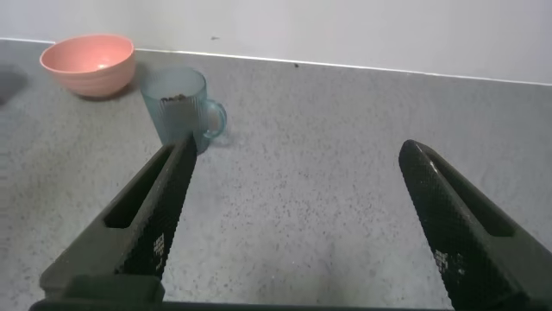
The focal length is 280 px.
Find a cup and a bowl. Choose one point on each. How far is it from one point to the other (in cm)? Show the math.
Cup: pixel (177, 105), depth ~ 35.0 cm
Bowl: pixel (87, 63), depth ~ 54.0 cm
Offset across the image ~ 27.0 cm
Depth offset = 54.0 - 35.0 = 19.0 cm
Total distance = sqrt(offset across the image**2 + depth offset**2) = sqrt(27.0**2 + 19.0**2) = 33.0 cm
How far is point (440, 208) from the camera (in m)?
0.093
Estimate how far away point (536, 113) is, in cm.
56.1
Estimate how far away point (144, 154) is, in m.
0.428
